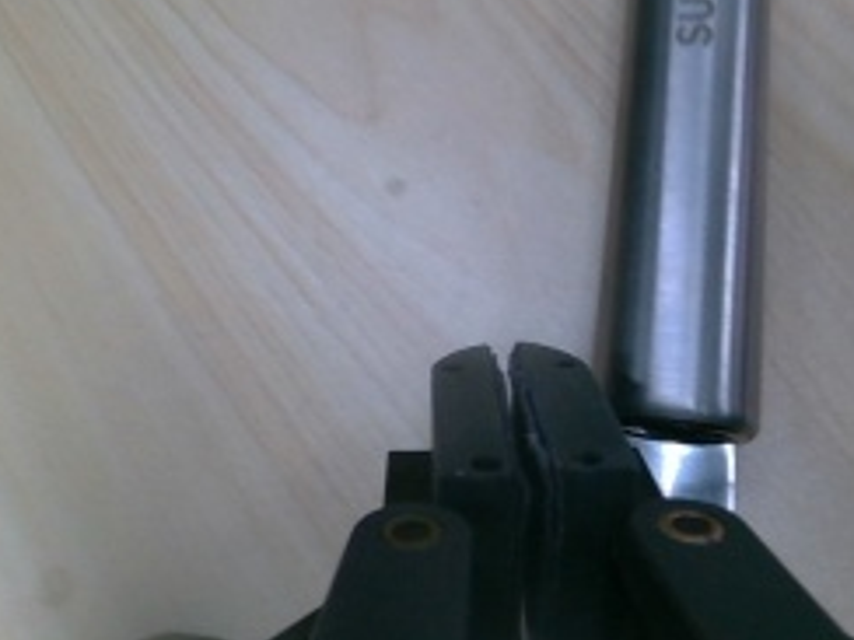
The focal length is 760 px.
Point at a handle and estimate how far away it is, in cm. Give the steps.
Position in the image: (680, 358)
Opposite edges: (620, 190), (753, 192)
Size in the image = sqrt((753 - 620)^2 + (192 - 190)^2) = 133 px
Physical size: about 1.9 cm
Distance = focal length * physical size / size in the image = 760 * 1.9 / 133 = 10.9 cm
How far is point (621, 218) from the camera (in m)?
0.118
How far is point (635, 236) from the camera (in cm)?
11.5
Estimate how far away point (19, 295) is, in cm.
13.6
